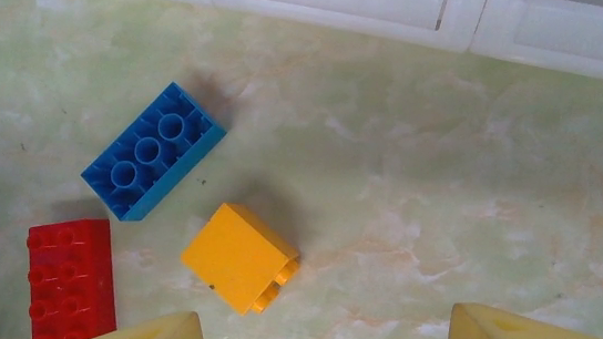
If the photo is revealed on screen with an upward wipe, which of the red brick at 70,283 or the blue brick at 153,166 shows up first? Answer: the red brick
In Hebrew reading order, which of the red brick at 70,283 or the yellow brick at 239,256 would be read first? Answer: the yellow brick
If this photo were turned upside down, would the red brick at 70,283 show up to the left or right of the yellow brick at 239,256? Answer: right
